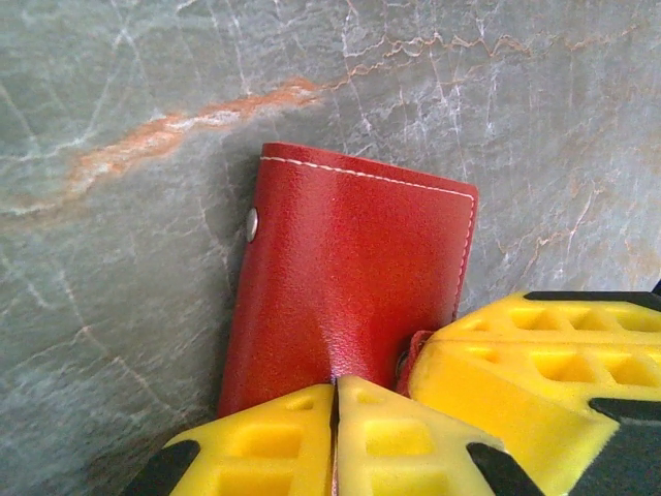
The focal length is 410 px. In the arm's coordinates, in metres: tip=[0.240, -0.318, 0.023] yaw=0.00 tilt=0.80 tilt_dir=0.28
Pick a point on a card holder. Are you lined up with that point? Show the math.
Card holder: pixel (351, 278)
Where the gripper would land if lowered vertically: (293, 376)
Error right in the picture ~ 0.005 m
Error up in the picture ~ 0.029 m
Picture right, in the arm's axes = (cos(yaw), sin(yaw)) = (cos(0.00), sin(0.00)) = (1.000, 0.000)
Picture up, in the arm's axes = (-sin(yaw), cos(yaw)) = (0.000, 1.000)
Move = error right * picture right + error up * picture up = 0.005 * (1.000, 0.000) + 0.029 * (0.000, 1.000) = (0.005, 0.029) m
Goal = tip + move = (0.240, -0.318) + (0.005, 0.029) = (0.245, -0.289) m
Distance to move = sqrt(0.005**2 + 0.029**2) = 0.029 m
Lined up (within 0.02 m)? 0.029 >= 0.02, so no
